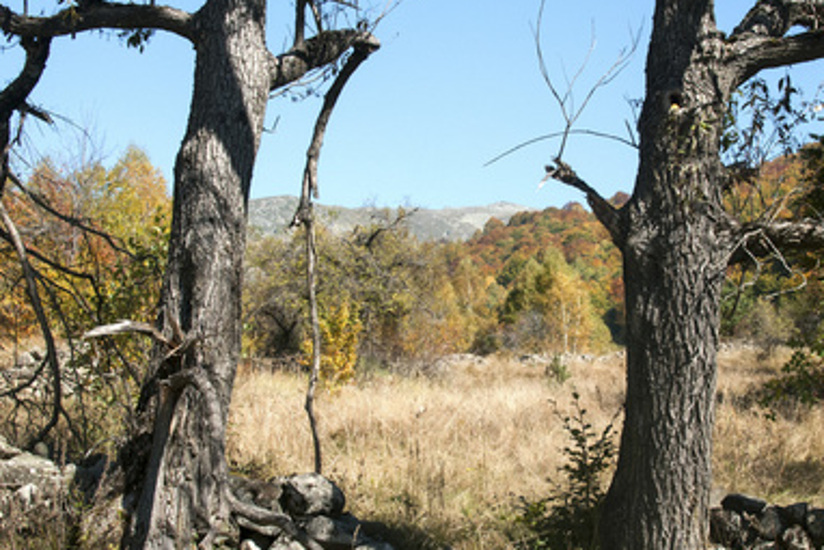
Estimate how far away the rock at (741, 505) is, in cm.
501.2
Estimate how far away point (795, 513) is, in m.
4.81
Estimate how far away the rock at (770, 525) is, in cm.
477.0
